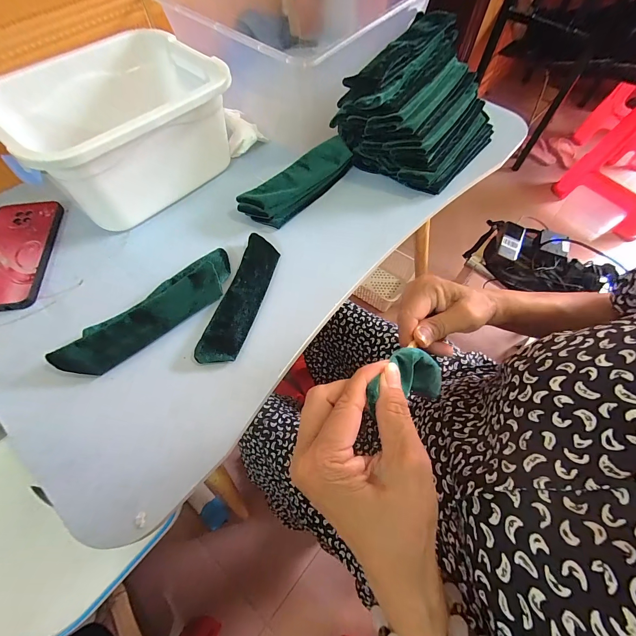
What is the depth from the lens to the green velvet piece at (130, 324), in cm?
33.8
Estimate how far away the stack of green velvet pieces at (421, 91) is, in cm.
44.4
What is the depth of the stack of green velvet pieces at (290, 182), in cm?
43.9
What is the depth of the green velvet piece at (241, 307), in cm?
35.7
